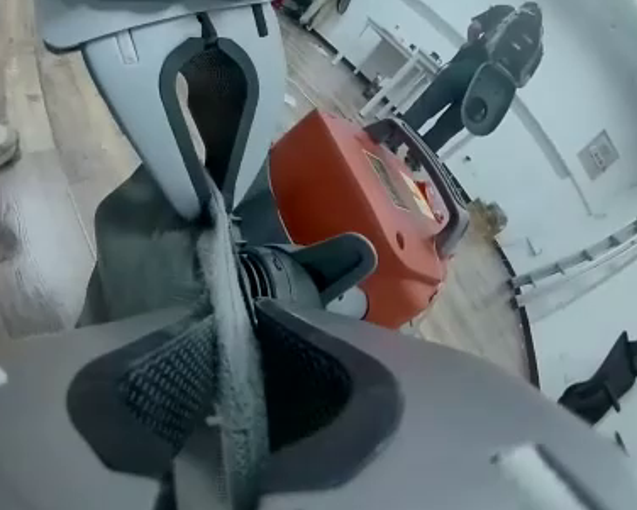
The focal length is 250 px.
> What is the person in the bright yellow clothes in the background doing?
The person in the background is wearing dark clothes, not bright yellow ones, and appears to be standing.
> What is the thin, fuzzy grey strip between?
The fuzzy grey strip is between the gripper's dark, mesh-lined fingers.
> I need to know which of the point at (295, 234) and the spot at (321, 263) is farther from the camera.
point at (295, 234)
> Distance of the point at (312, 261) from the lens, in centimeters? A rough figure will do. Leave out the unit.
16
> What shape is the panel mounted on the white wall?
Roughly square
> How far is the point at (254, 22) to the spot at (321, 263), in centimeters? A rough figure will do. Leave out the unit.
13
